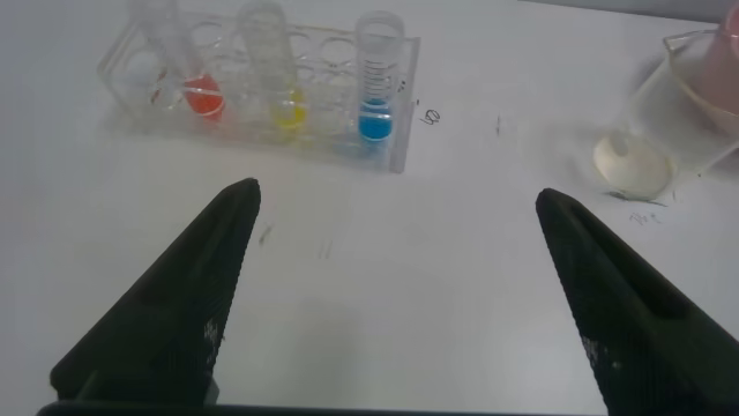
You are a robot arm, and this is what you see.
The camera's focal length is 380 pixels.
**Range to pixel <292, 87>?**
28.0 centimetres

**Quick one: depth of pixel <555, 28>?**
40.8 centimetres

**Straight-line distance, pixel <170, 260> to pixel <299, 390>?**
19.6 centimetres

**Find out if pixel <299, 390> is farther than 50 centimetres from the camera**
nope

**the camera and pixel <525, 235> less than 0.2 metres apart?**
nope

